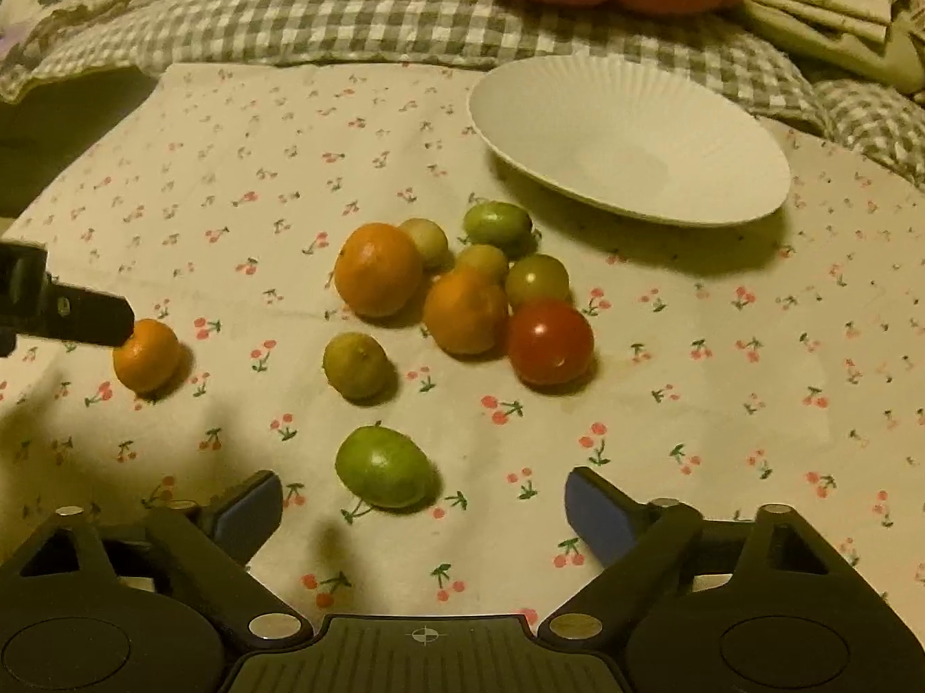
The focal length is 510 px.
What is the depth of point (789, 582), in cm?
5.6
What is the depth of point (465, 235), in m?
0.276
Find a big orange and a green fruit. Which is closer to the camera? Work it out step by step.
Big orange: at (378, 267), depth ≈ 22.0 cm
Green fruit: at (378, 462), depth ≈ 17.6 cm
Depths: 17.6 < 22.0
Closer to the camera: green fruit
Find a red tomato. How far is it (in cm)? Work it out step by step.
Position in the image: (550, 341)
Endpoints: (550, 299), (550, 386)
Span in the image = 386 - 299 = 87 px
Actual span ≈ 3.5 cm
Depth = focal length * actual span / span in the image = 510 * 3.5 / 87 = 20.5 cm
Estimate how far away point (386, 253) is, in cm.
22.1
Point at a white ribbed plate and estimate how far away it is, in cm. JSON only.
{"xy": [633, 140], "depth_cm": 32.7}
